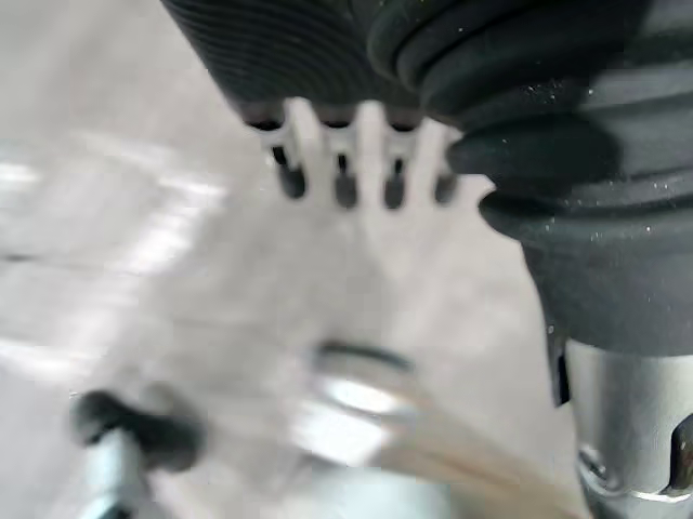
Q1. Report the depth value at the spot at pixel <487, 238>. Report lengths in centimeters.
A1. Maybe 57.2 cm.

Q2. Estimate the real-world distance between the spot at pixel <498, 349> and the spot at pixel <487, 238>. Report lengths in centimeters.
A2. Around 19.3 cm, point to point.

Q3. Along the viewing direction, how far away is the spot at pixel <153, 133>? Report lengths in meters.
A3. That's 0.557 m.

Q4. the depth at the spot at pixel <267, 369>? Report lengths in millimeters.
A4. I'd estimate 539 mm.

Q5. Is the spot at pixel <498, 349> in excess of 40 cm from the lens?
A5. Yes

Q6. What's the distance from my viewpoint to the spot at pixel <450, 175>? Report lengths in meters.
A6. Its depth is about 0.188 m.

